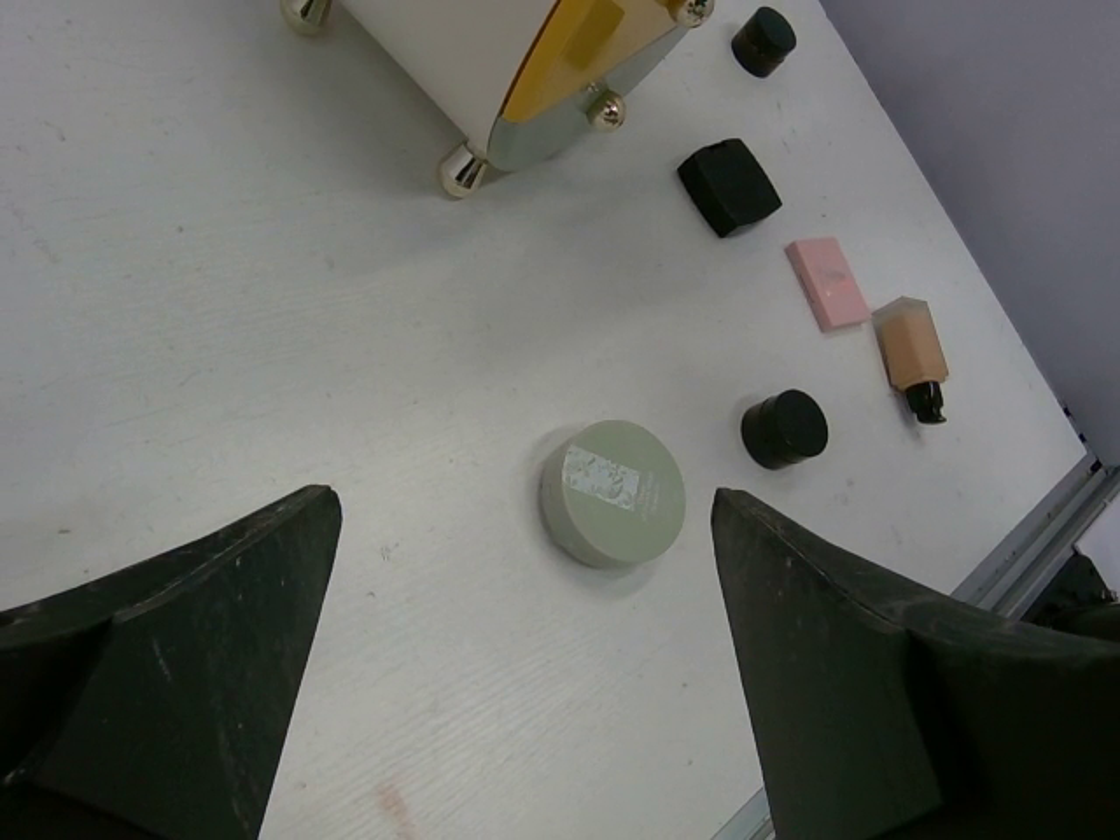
Q1. Which would the camera see as farther away: the cream drum near <508, 70> or the tan tube near <912, 350>?
A1. The tan tube.

Q2. What does the black round jar near <781, 429> measure across?
A2. 0.054 meters.

Q3. Sanity check: how long is the tan tube near <912, 350> really?
A3. 0.102 meters.

Q4. How far back from the lens is the silver-white round compact near <608, 492>?
A4. 0.351 meters.

Q5. the white table near <210, 315> or the black square case near <728, 186> nearer to camera
A5. The white table.

Q6. Judging from the image, how far is the pink flat palette near <826, 284> from the white table near <210, 315>?
A6. 0.431 meters.

